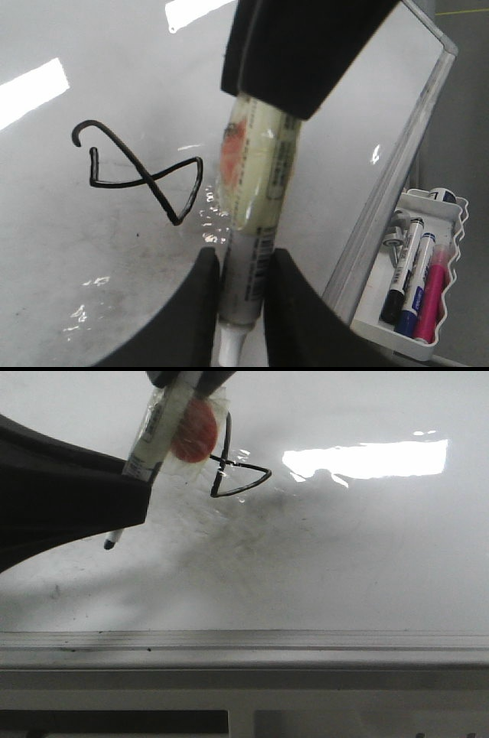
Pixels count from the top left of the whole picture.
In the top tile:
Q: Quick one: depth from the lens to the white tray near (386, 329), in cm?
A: Its depth is about 37.4 centimeters.
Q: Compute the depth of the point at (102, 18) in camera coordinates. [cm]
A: 20.8 centimeters, roughly.
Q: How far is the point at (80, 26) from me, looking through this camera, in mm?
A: Roughly 198 millimeters.
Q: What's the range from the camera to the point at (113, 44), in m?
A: 0.204 meters or so.
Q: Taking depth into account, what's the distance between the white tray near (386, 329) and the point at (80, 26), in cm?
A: 36.8 centimeters or so.
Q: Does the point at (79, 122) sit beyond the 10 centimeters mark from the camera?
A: yes
